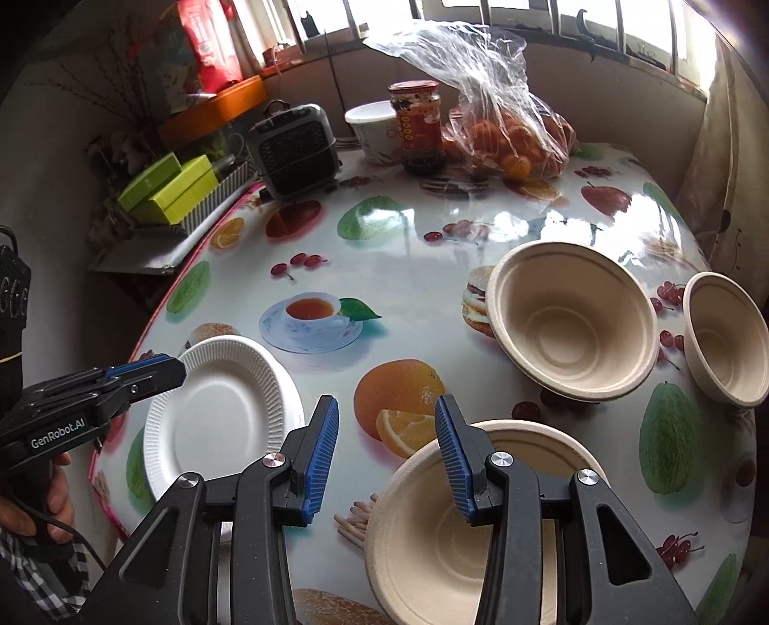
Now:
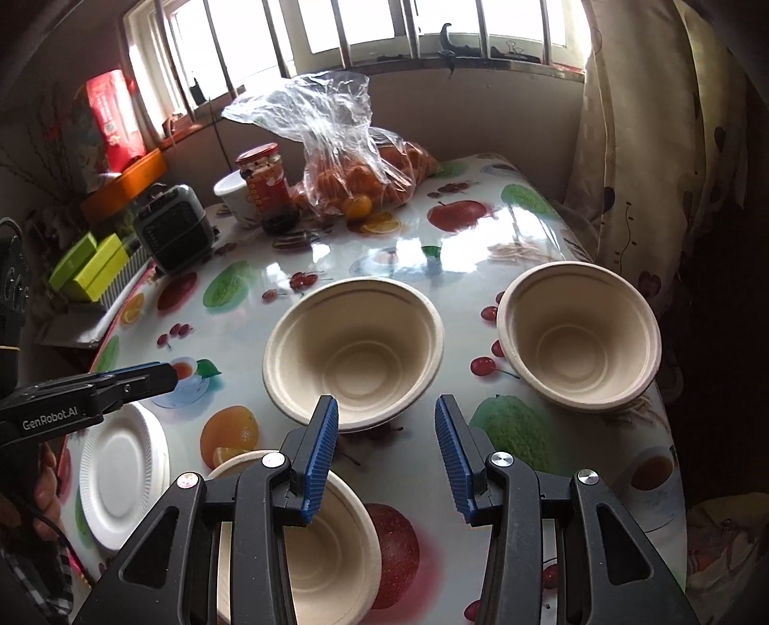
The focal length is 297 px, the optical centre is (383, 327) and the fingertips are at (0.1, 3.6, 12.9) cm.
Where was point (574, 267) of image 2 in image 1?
[725, 281]
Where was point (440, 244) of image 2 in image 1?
[599, 225]
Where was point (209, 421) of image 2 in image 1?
[368, 376]
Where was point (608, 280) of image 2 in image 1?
[745, 300]
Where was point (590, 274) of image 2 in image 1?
[734, 291]
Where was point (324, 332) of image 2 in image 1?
[528, 290]
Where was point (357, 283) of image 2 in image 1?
[570, 247]
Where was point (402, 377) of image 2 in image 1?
[600, 353]
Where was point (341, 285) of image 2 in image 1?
[554, 244]
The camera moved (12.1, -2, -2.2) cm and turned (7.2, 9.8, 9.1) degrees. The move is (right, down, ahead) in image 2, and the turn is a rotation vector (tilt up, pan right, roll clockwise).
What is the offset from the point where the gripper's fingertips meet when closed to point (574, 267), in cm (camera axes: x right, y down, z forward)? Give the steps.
Same point in image 1: (725, 281)
Lens distortion: too large to triangulate
Depth by eye ≈ 20.6 cm
Right of the camera ≈ 15.8 cm
Down from the camera ≈ -4.9 cm
Offset = (right, down, depth) − fingertips = (15.8, -4.9, 20.6) − (0.1, 3.6, 12.9) = (15.7, -8.5, 7.7) cm
Would closing now pinch that exact spot? no
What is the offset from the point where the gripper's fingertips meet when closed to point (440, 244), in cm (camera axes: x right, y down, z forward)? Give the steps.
Same point in image 1: (599, 225)
Lens distortion: too large to triangulate
Depth by eye ≈ 33.9 cm
Right of the camera ≈ 6.7 cm
Down from the camera ≈ -9.8 cm
Offset = (right, down, depth) − fingertips = (6.7, -9.8, 33.9) − (0.1, 3.6, 12.9) = (6.6, -13.4, 21.0) cm
Would closing now pinch that exact spot? no
